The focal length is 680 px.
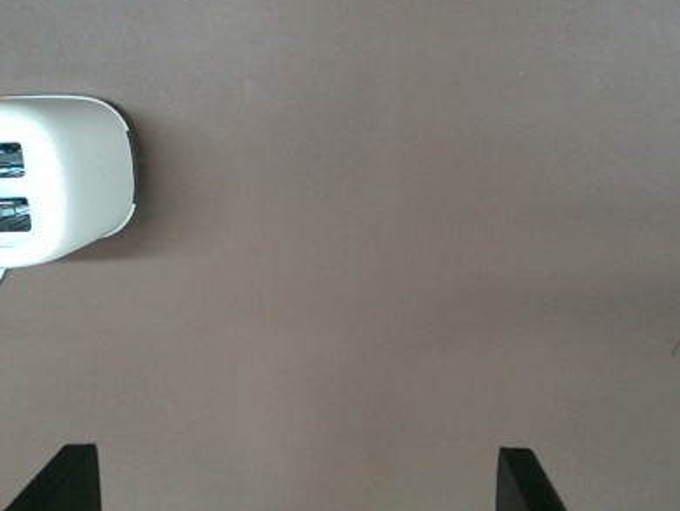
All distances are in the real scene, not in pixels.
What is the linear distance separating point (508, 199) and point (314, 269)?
200 millimetres

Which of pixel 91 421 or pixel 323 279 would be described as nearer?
pixel 323 279

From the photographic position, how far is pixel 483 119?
63.3 cm

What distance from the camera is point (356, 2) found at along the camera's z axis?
61.2 centimetres

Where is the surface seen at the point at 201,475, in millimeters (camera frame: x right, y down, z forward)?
(-149, 235, 730)

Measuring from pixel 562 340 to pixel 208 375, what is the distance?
36.2 cm

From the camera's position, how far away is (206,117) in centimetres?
64.2

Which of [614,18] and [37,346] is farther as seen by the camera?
[37,346]

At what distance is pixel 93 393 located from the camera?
71.3 centimetres

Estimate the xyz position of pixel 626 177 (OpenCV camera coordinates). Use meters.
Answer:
(0.274, -0.075, 0.641)

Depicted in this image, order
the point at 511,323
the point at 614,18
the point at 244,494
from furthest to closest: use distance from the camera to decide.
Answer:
the point at 244,494 > the point at 511,323 > the point at 614,18

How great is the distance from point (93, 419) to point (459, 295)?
0.405m

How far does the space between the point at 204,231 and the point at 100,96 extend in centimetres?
16.2

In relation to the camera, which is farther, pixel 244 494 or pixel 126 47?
pixel 244 494

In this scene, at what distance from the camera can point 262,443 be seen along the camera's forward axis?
28.32 inches

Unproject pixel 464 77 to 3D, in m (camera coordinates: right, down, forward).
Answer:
(0.116, -0.166, 0.625)

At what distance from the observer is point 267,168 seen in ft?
2.136

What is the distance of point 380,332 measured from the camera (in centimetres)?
68.6

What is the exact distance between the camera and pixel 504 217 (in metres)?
0.654

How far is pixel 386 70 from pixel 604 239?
267 mm

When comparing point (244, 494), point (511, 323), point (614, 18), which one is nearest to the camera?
point (614, 18)

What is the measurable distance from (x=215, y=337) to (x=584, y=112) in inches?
16.66

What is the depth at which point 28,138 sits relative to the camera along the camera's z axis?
1.640ft
